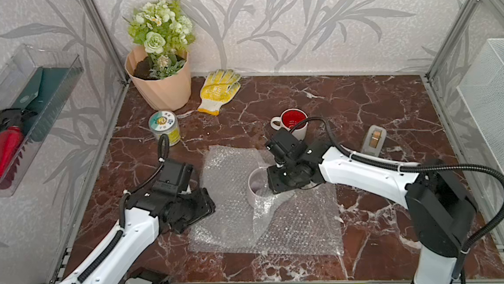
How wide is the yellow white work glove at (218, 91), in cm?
12.6
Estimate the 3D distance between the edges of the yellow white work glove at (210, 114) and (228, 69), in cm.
20.9
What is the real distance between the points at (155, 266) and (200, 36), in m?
0.720
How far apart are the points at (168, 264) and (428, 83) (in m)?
1.080
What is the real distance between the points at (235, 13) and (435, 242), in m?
0.853
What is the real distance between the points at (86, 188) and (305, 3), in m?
0.898
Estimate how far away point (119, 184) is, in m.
0.950
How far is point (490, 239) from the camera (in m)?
0.856
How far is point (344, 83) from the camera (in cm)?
120.7
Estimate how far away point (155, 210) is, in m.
0.573
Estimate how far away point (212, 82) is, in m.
1.204
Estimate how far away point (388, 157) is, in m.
1.010
